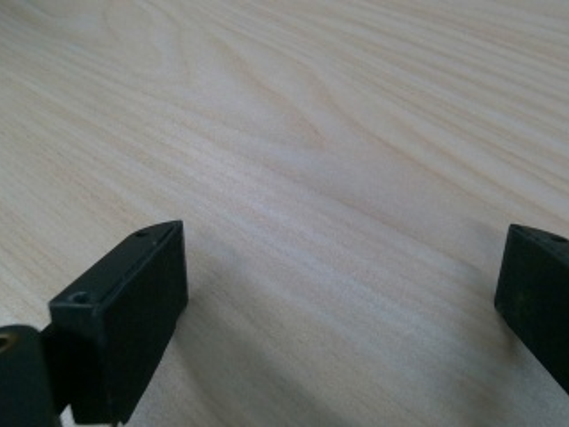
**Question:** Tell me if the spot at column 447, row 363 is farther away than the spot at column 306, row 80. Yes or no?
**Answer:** No.

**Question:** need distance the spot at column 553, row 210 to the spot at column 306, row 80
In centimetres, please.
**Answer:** Approx. 9.2 centimetres.

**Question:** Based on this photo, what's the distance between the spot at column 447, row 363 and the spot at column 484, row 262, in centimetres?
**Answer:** Approx. 3.1 centimetres.

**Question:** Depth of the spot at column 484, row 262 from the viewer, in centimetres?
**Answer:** Approx. 10.5 centimetres.

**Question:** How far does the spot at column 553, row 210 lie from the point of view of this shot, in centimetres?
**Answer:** Approx. 11.2 centimetres.

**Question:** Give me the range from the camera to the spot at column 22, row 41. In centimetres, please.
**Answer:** Approx. 15.6 centimetres.

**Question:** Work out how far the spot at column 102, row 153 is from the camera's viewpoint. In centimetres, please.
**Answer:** Approx. 12.8 centimetres.

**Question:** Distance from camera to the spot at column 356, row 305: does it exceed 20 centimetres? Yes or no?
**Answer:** No.

